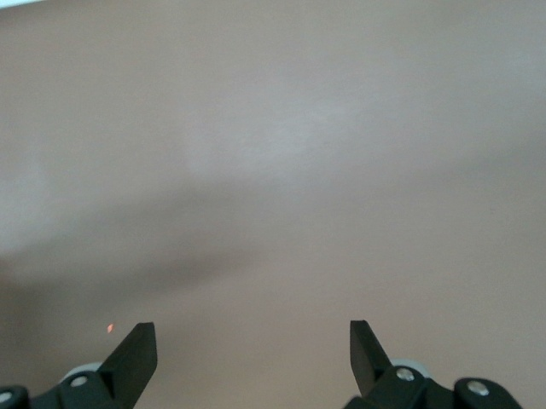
Estimate the camera's range to the point at column 500, row 66.
(A) 34.5 centimetres
(B) 52.6 centimetres
(B) 52.6 centimetres
What is the true 3D distance from the point at column 279, row 335 to the point at column 336, row 253?
(A) 30.6 centimetres
(B) 16.5 centimetres
(B) 16.5 centimetres
Can you tell how far the point at column 49, row 346 is from the camera?
(A) 50.7 centimetres
(B) 24.2 centimetres
(A) 50.7 centimetres
What distance separates the point at column 113, row 287 from the camera?
(A) 79.4 centimetres
(B) 50.7 centimetres
(B) 50.7 centimetres
Give me the range from the camera to the point at column 336, row 253.
(A) 112.2 centimetres
(B) 53.6 centimetres
(B) 53.6 centimetres
Depth of the point at column 234, row 229 from the viewer?
(A) 25.6 centimetres
(B) 51.5 centimetres
(C) 12.7 centimetres
(B) 51.5 centimetres
Could you estimate how far the point at column 299, row 198 is from the camera?
(A) 33.6 centimetres
(B) 80.5 centimetres
(C) 52.0 centimetres
(D) 124.6 centimetres
(C) 52.0 centimetres
